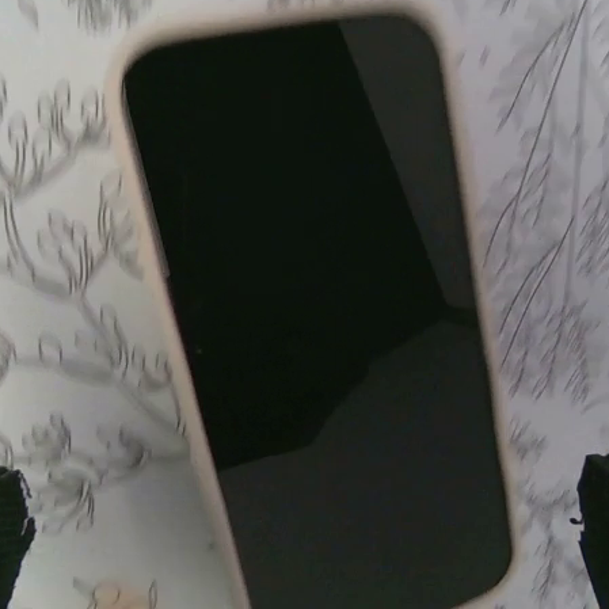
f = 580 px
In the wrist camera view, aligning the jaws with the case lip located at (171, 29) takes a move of 0.030 meters left and 0.069 meters up.
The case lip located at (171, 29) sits 0.122 meters from the camera.
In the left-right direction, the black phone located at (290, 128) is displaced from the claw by 0.005 meters left.
